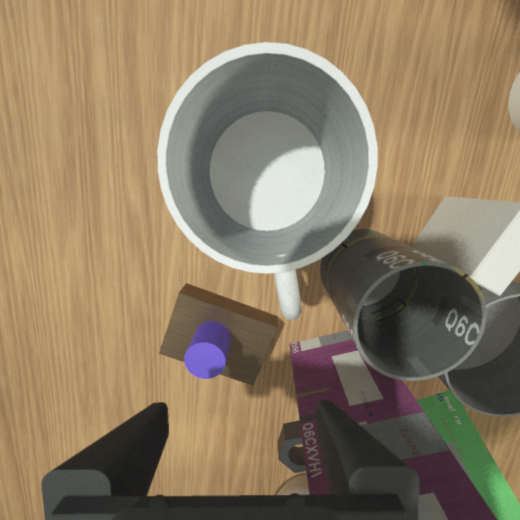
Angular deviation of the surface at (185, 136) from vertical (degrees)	0°
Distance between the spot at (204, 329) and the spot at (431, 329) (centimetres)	13.0 cm
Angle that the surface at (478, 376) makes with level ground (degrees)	89°
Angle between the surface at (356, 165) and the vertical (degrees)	0°
